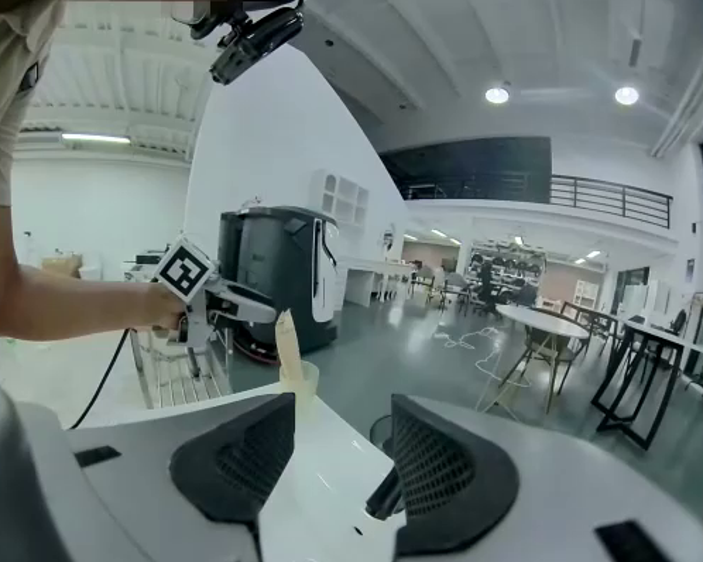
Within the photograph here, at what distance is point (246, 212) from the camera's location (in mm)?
1327

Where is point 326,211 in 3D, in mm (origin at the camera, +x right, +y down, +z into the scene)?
(-341, -982, 2914)

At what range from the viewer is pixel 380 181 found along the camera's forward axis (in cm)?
390.1

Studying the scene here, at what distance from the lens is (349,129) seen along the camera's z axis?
3.144m

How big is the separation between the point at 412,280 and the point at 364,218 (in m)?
2.253

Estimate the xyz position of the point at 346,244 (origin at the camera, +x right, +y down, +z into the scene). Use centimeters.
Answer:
(-7.7, -58.1, 341.5)

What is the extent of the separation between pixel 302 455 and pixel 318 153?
3276 mm

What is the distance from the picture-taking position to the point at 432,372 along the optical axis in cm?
161.6

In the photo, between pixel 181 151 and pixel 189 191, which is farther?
pixel 181 151

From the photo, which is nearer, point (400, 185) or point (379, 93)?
point (379, 93)

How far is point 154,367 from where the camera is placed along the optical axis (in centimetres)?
107.1

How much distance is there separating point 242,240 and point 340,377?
125.0cm

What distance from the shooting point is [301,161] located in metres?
2.588

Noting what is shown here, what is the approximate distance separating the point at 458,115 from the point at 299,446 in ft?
26.494

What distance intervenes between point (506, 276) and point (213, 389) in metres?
6.248

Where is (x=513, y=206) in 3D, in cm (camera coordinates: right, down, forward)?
(406.0, -189.9, 454.9)

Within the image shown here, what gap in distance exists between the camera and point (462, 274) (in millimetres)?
5727

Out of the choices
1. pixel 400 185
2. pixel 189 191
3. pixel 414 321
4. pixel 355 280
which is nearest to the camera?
pixel 189 191

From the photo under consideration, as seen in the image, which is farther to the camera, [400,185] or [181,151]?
[400,185]

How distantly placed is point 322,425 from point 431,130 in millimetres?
8095

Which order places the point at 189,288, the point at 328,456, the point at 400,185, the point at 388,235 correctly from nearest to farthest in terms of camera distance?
the point at 189,288 → the point at 328,456 → the point at 388,235 → the point at 400,185

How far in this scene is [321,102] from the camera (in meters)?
2.636

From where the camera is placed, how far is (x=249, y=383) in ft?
3.700
